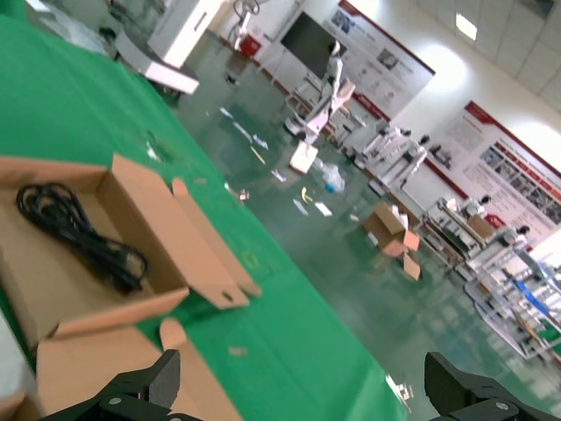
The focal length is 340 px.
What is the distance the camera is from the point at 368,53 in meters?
6.467

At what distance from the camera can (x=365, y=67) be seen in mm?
6509

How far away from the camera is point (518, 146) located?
18.250 feet

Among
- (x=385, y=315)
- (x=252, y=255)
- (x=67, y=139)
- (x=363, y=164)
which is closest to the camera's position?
(x=67, y=139)

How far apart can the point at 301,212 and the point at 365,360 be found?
2833 mm

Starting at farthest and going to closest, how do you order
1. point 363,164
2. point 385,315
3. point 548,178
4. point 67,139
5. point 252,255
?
1. point 363,164
2. point 548,178
3. point 385,315
4. point 252,255
5. point 67,139

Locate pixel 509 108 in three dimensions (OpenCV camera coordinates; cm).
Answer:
(375.0, -172.4, 560.4)

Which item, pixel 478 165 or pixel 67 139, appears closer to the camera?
pixel 67 139

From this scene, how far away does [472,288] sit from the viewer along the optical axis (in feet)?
18.522

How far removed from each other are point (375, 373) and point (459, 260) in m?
5.788

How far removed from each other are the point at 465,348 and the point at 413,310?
2.654 feet

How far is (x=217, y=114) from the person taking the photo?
13.381 ft

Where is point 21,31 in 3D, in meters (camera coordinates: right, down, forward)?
(-0.583, -0.406, 0.760)

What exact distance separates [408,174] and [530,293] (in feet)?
8.755

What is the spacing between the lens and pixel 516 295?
17.590ft

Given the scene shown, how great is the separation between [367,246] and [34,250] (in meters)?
4.043

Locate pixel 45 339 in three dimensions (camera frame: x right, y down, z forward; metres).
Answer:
(-0.214, 0.115, 0.307)

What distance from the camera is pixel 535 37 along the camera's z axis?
15.436 feet

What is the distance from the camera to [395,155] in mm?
6410

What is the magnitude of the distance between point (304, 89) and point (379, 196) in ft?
8.786

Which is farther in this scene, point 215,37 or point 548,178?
point 215,37

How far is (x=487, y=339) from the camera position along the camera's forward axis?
4580 mm

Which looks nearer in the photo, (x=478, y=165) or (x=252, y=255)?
(x=252, y=255)
